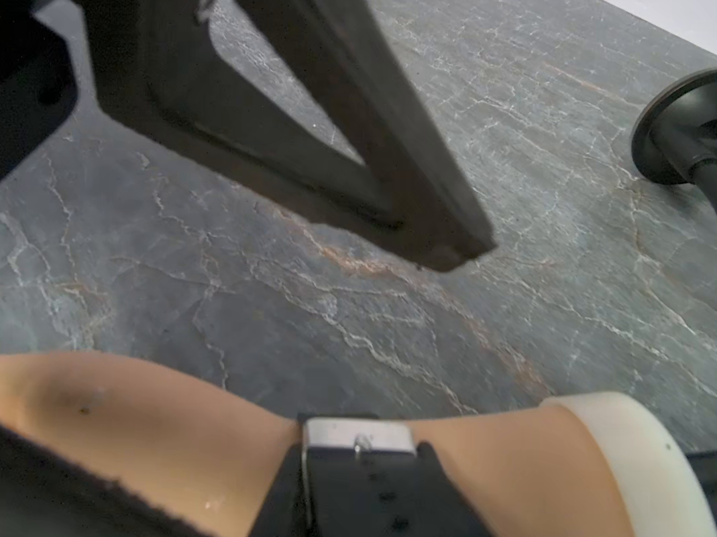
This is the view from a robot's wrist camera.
Can you tell me the distance from the gripper's fingers to the watch at (375, 515)? (in mm) Number only.
35

